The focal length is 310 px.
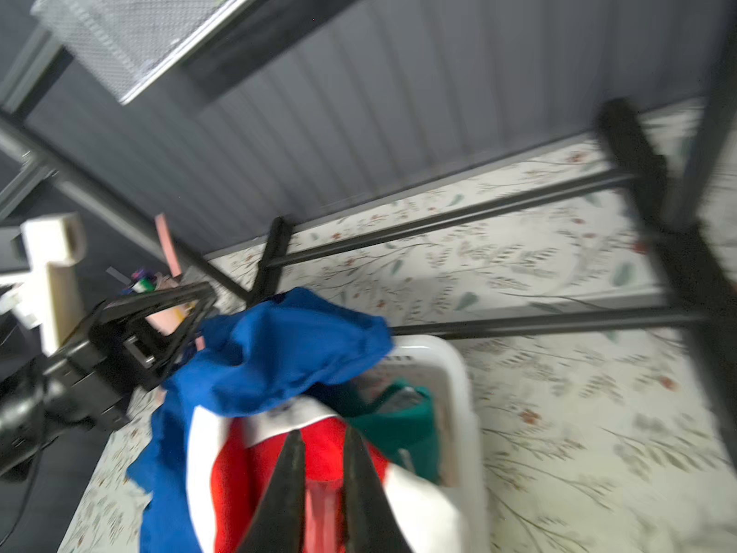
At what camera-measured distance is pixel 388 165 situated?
22.08 inches

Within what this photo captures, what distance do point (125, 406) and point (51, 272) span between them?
10.2cm

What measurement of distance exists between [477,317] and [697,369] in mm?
174

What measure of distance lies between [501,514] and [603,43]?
19.31 inches

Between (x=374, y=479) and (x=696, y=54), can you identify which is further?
(x=696, y=54)

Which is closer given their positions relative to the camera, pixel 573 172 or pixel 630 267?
pixel 630 267

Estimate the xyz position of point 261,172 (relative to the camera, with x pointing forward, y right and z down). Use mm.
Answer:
(591, -215, -194)

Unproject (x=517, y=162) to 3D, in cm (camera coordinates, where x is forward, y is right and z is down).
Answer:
(49.6, 21.9, -16.0)

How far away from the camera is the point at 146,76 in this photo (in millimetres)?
325

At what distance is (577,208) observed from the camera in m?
0.415

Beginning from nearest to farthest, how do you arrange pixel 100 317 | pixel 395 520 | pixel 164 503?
pixel 395 520, pixel 100 317, pixel 164 503

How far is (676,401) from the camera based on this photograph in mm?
291

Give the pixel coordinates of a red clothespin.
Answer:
(322, 502)

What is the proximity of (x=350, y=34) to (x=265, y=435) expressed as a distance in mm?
446

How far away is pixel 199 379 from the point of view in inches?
8.47

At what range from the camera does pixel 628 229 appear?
0.378 m

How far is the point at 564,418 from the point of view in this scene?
314 mm

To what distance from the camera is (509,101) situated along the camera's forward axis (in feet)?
1.508
